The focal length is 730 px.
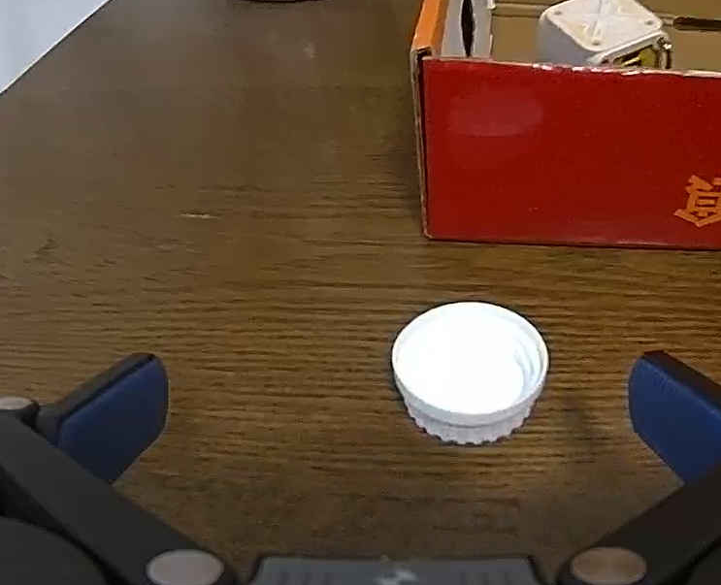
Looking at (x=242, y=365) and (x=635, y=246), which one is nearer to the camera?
(x=242, y=365)

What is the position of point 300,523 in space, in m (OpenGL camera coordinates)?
(-0.016, -0.060, -0.179)

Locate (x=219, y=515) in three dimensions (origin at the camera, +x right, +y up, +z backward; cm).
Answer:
(-3.7, -5.9, -18.2)

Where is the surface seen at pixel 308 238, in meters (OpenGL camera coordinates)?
(-0.019, 0.020, -0.268)

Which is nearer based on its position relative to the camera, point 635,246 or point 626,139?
point 626,139

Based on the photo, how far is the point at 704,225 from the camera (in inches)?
9.11

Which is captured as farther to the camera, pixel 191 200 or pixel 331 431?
pixel 191 200

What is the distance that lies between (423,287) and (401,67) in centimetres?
17.4

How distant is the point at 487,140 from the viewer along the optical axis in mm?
223

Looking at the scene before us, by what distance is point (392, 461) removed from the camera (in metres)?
0.19

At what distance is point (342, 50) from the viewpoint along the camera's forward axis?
15.47 inches

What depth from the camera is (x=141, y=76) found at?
38.9 centimetres

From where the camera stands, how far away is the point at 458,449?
0.19 m

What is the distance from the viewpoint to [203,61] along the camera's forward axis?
1.297ft

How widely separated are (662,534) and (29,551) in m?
0.06

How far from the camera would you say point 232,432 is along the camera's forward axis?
20.2cm

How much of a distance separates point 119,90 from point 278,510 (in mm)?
279

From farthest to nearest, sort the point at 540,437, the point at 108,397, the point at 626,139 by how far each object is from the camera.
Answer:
the point at 626,139 → the point at 540,437 → the point at 108,397

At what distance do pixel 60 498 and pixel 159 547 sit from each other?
15 millimetres

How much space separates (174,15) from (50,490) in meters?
0.45

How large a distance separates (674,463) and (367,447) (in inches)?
3.70

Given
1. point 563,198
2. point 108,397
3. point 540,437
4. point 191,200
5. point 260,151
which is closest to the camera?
point 108,397

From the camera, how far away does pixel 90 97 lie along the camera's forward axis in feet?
1.22
